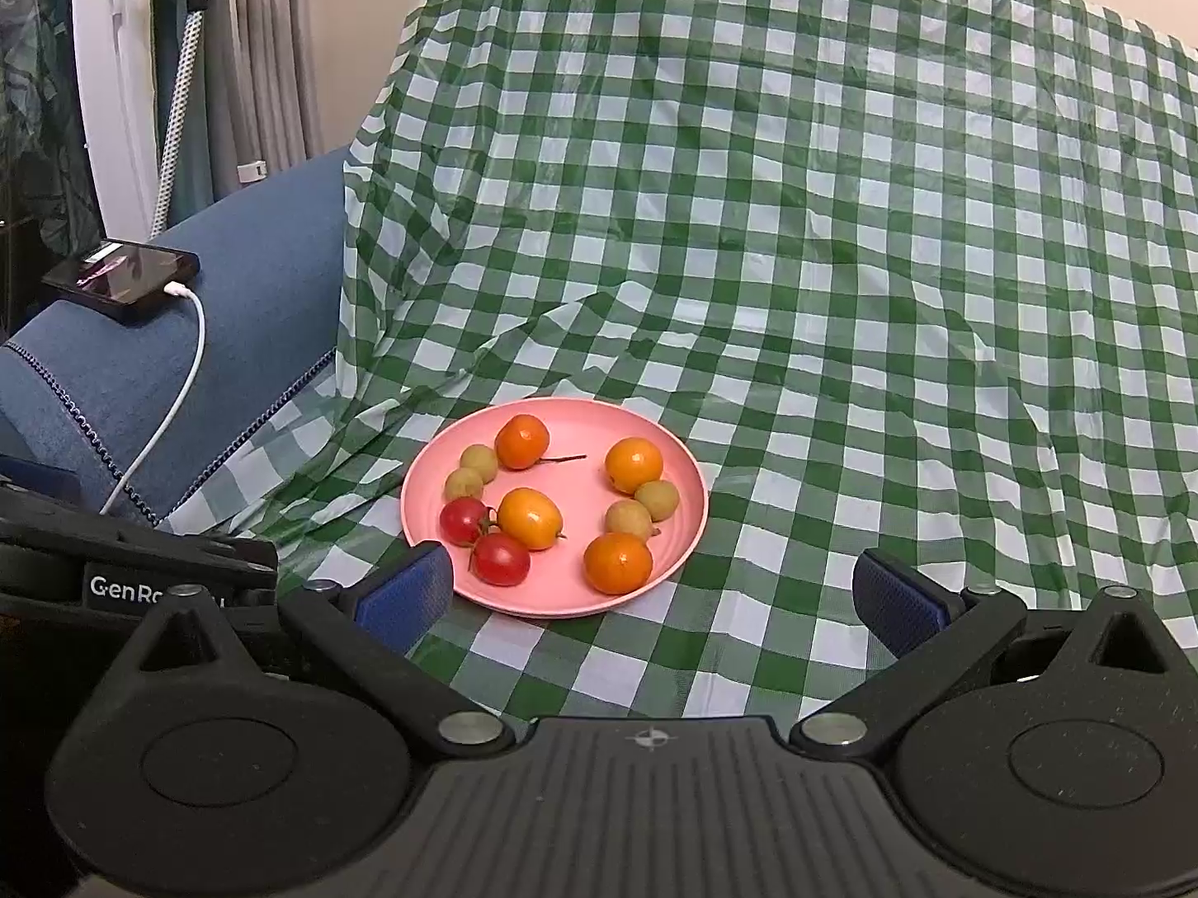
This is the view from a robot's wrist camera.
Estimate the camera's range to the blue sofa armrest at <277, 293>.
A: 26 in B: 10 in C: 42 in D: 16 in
D: 16 in

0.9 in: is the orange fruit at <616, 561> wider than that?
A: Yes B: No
A: Yes

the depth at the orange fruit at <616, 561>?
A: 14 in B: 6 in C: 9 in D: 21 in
A: 14 in

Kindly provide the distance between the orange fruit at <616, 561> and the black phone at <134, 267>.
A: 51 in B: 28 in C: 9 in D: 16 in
D: 16 in

